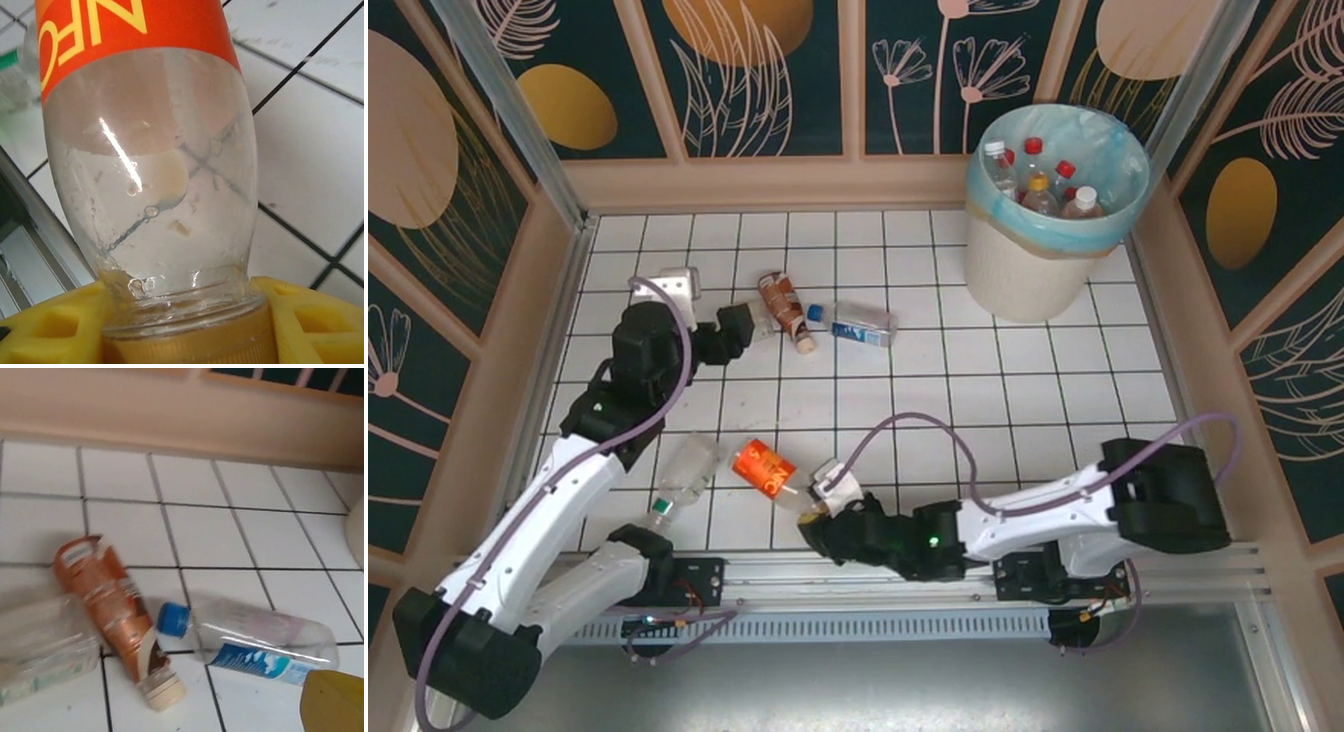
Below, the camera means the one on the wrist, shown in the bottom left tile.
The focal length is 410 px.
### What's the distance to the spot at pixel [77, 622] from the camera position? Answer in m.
approximately 0.34 m

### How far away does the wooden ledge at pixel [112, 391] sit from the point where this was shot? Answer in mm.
approximately 535 mm

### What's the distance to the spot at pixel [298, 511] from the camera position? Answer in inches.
approximately 24 in

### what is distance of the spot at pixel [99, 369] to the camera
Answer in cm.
approximately 51 cm

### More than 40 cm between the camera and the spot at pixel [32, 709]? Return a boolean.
false

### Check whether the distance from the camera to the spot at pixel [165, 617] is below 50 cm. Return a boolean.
true

